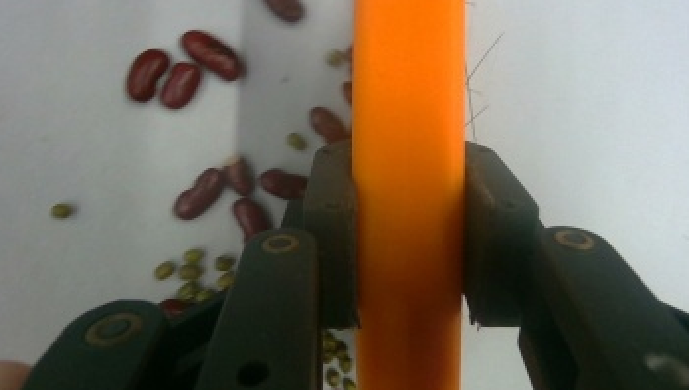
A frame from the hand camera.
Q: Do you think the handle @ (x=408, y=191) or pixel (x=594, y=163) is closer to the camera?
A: the handle @ (x=408, y=191)
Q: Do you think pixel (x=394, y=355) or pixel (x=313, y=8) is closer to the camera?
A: pixel (x=394, y=355)
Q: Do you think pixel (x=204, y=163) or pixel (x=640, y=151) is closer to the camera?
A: pixel (x=204, y=163)
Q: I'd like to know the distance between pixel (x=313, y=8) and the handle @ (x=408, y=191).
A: about 8.2 cm
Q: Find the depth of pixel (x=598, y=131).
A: about 17.4 cm
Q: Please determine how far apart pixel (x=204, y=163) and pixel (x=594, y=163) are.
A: about 15.4 cm
